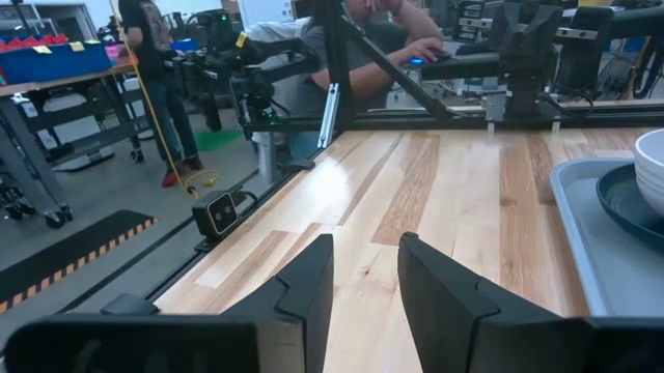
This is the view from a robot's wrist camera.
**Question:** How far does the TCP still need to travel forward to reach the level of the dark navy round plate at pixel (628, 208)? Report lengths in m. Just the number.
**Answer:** 0.21

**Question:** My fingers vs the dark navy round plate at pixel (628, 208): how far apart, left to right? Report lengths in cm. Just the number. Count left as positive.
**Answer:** -29

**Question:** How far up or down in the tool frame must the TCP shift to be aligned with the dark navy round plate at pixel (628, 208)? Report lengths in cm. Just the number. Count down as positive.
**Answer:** 8

